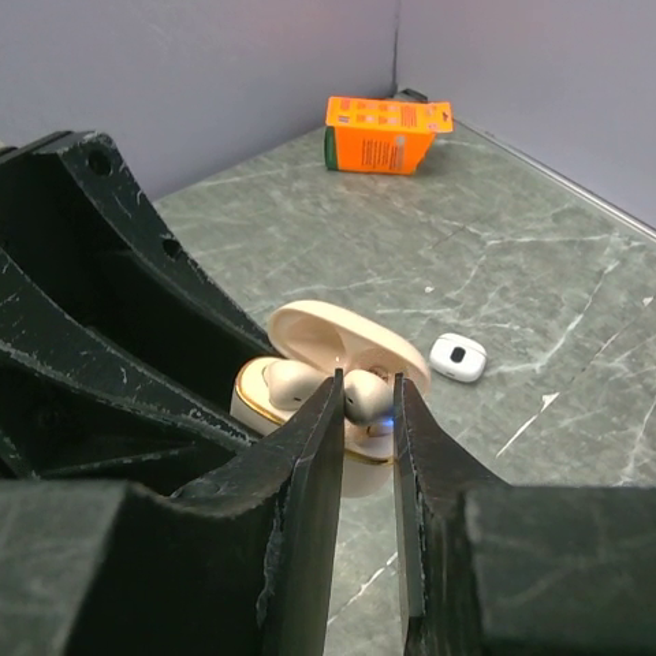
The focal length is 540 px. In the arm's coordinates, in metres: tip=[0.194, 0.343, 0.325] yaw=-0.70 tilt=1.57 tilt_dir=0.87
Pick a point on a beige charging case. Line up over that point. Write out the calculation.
Beige charging case: at (317, 334)
Where the gripper would land: (367, 391)
Offset right in the image ≈ -0.016 m
Offset up in the image ≈ 0.021 m
Image right, in the arm's axes = (cos(yaw), sin(yaw)) = (cos(-0.70), sin(-0.70)) = (0.765, -0.644)
Image up, in the arm's axes = (-sin(yaw), cos(yaw)) = (0.644, 0.765)
Move = offset right × image right + offset up × image up = -0.016 × (0.765, -0.644) + 0.021 × (0.644, 0.765) = (0.001, 0.026) m
Target = tip + move = (0.194, 0.343) + (0.001, 0.026) = (0.195, 0.369) m
Distance to move = √(0.001² + 0.026²) = 0.026 m
Lined up already (within 0.02 m)? 0.026 ≥ 0.02, so no
